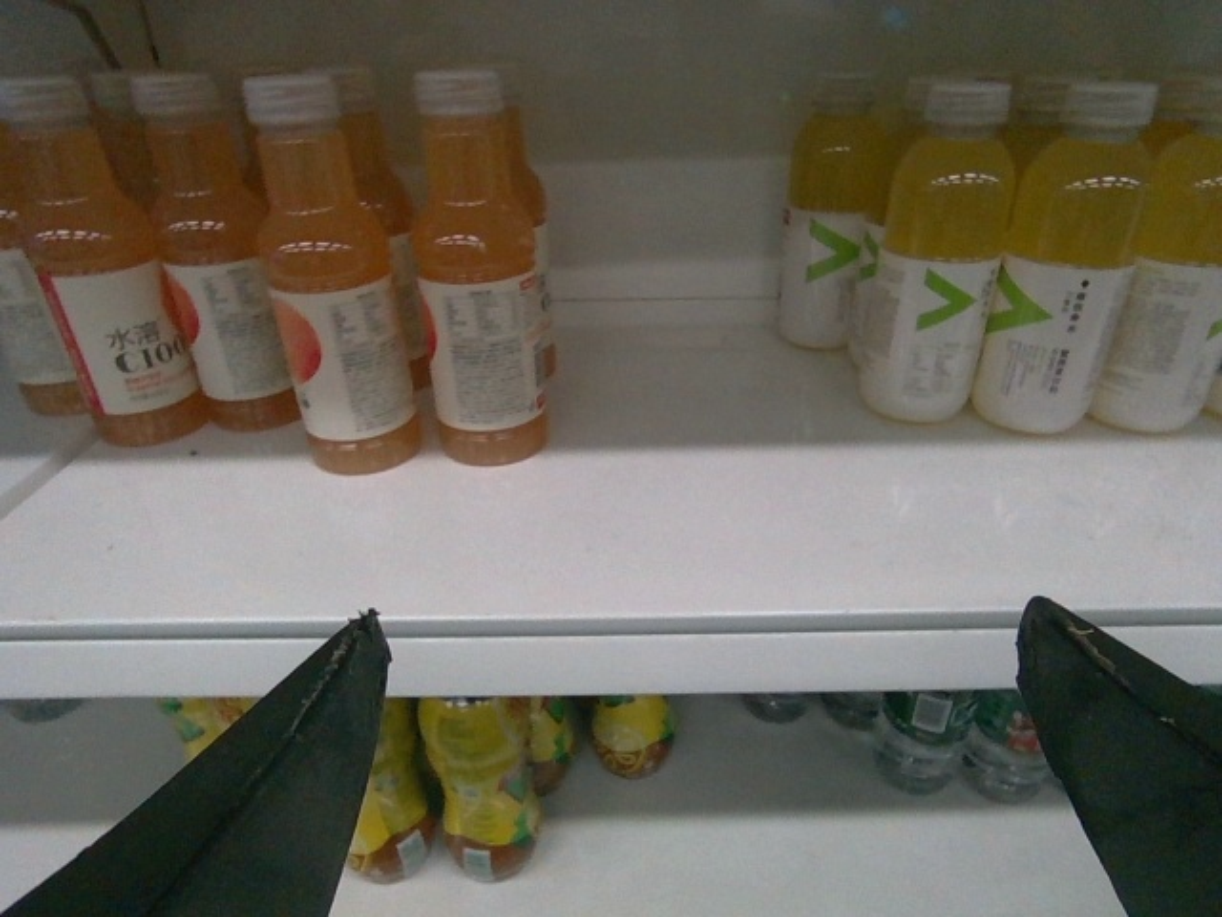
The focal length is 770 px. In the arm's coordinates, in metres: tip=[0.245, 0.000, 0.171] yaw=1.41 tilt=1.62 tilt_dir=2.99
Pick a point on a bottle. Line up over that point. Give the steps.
Bottle: pixel (325, 249)
Going straight down, the gripper lands: below the picture
Gap right in the picture ≈ -0.154 m
Gap up in the picture ≈ 0.297 m
Picture right, in the arm's axes = (cos(yaw), sin(yaw)) = (cos(1.41), sin(1.41)) = (0.160, 0.987)
Picture up, in the arm's axes = (-sin(yaw), cos(yaw)) = (-0.987, 0.160)
Move = gap right × picture right + gap up × picture up = -0.154 × (0.160, 0.987) + 0.297 × (-0.987, 0.160) = (-0.318, -0.104) m
New position = tip + move = (0.245, 0.000) + (-0.318, -0.104) = (-0.073, -0.104) m
Length of the move = √((-0.318)² + (-0.104)²) = 0.335 m
Already lined up (within 0.02 m)? 0.335 ≥ 0.02, so no
